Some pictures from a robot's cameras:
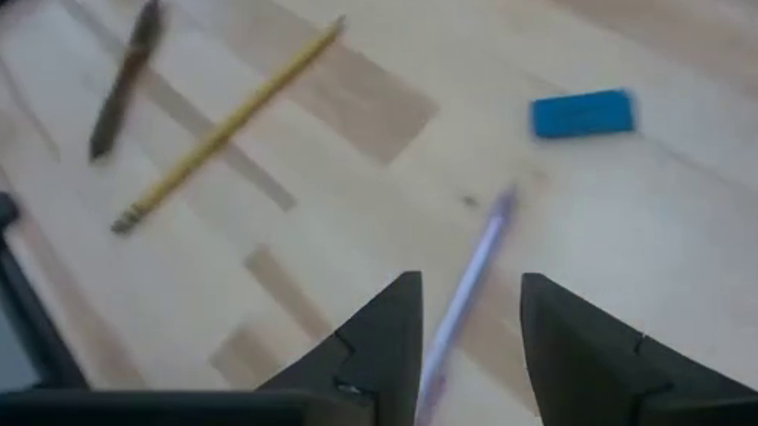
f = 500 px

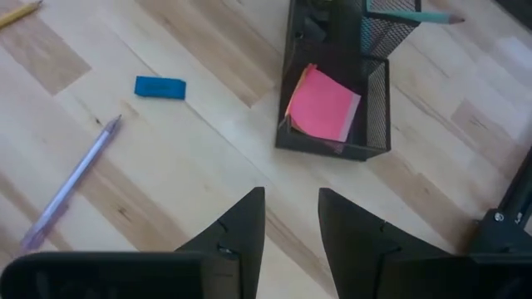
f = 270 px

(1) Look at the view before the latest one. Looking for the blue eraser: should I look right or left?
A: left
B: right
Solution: B
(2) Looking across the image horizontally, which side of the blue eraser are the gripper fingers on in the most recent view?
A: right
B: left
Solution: A
